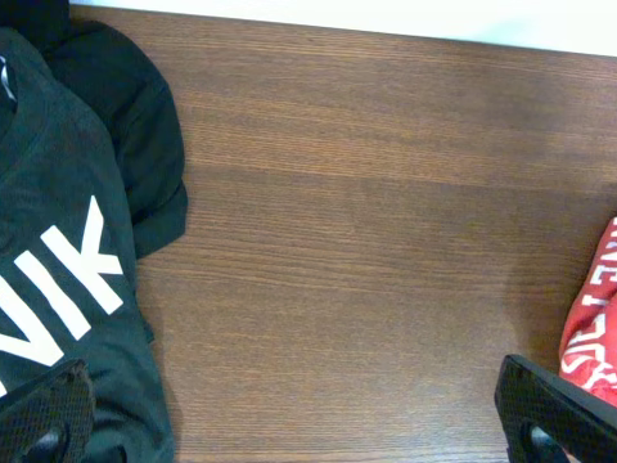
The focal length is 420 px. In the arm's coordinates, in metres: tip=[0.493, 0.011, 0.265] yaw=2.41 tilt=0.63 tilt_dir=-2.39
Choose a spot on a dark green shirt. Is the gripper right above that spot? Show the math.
Dark green shirt: at (1, 257)
Spot straight below the gripper: (275, 323)
Offset right in the image ≈ -0.222 m
Offset up in the image ≈ 0.051 m
Image right, in the arm's axes = (cos(yaw), sin(yaw)) = (cos(2.41), sin(2.41)) = (-0.744, 0.668)
Image up, in the arm's axes = (-sin(yaw), cos(yaw)) = (-0.668, -0.744)
Move = offset right × image right + offset up × image up = -0.222 × (-0.744, 0.668) + 0.051 × (-0.668, -0.744) = (0.131, -0.186) m
New position = tip + move = (0.493, 0.011) + (0.131, -0.186) = (0.624, -0.175) m
Distance to move = √(0.131² + (-0.186)²) = 0.228 m
Lined up (within 0.02 m)? 0.228 ≥ 0.02, so no
